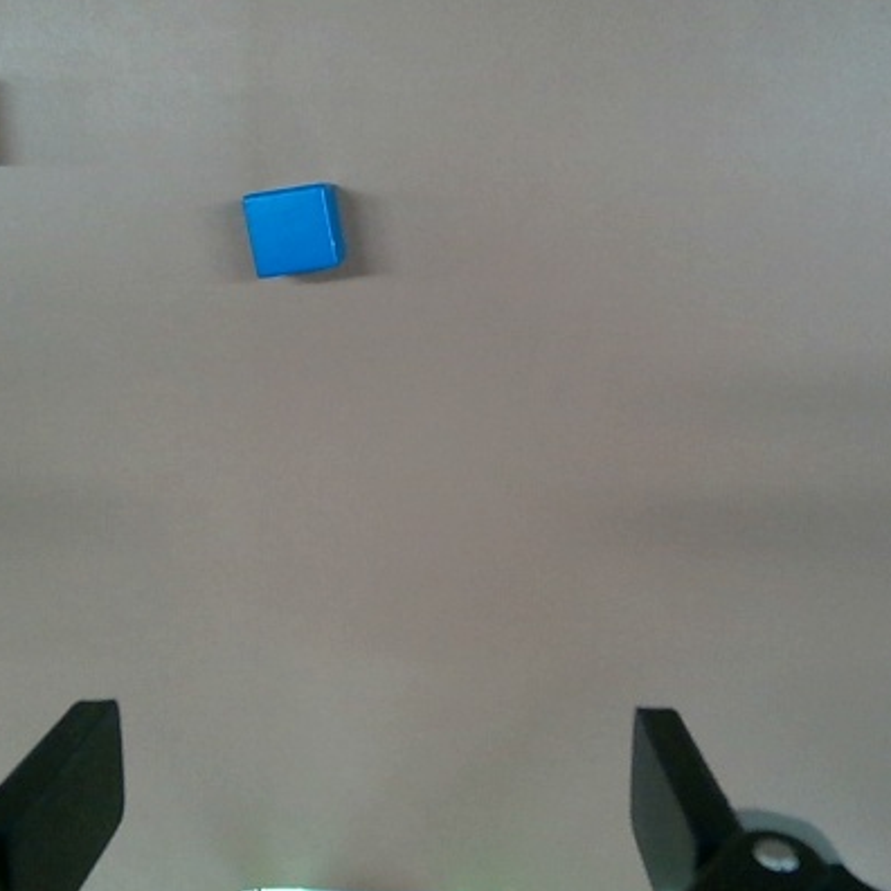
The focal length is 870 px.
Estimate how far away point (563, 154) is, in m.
0.55
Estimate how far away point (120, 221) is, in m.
0.56
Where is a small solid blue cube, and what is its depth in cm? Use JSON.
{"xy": [295, 228], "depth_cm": 52.1}
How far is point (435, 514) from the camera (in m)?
0.61
